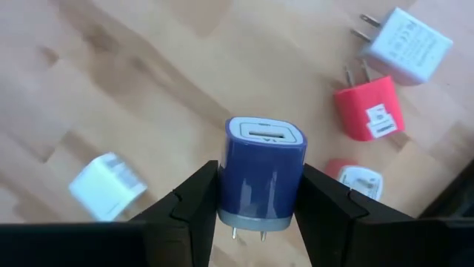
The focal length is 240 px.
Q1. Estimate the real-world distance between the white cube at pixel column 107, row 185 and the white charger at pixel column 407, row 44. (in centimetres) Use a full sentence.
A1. The distance from the white cube at pixel column 107, row 185 to the white charger at pixel column 407, row 44 is 24.5 cm.

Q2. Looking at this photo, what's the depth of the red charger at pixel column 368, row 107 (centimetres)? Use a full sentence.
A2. The camera sees the red charger at pixel column 368, row 107 at a depth of 16.4 cm.

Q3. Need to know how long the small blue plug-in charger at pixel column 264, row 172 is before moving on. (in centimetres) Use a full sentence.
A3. End to end, the small blue plug-in charger at pixel column 264, row 172 spans about 4.3 cm.

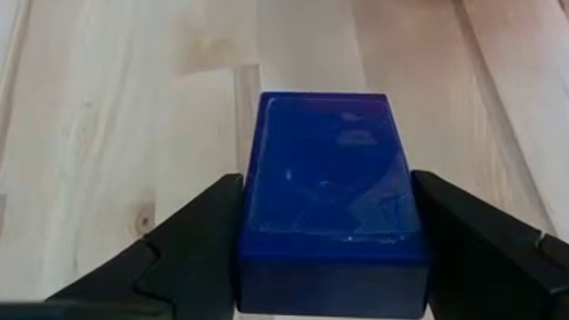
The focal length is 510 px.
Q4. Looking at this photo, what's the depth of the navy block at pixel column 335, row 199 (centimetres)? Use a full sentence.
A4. The camera sees the navy block at pixel column 335, row 199 at a depth of 9.5 cm.

